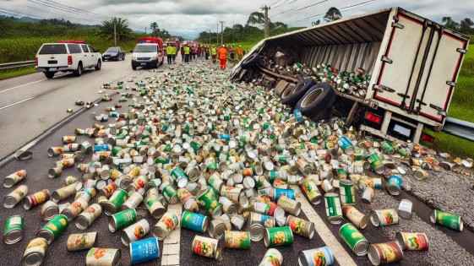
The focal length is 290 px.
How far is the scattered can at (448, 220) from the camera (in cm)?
317.0
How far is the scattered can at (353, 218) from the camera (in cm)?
315.4
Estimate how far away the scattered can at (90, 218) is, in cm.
298.6
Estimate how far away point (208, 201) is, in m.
3.193
